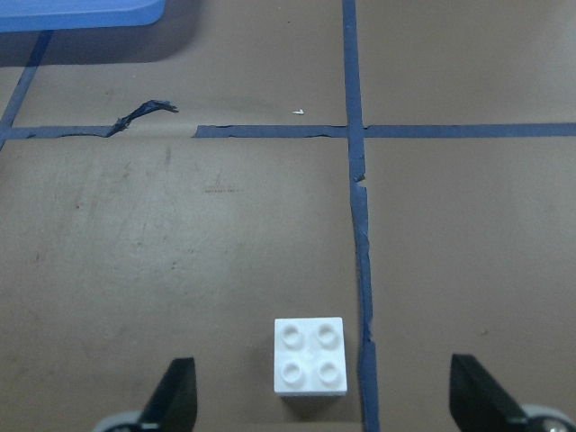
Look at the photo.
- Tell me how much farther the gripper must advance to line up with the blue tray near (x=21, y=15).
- About 0.153m along the axis.
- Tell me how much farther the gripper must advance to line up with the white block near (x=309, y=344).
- About 0.028m along the axis.
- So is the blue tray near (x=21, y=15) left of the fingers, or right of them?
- Confirmed: left.
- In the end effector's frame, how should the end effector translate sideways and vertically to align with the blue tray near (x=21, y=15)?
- It's 0.202m to the left and 0.183m up.
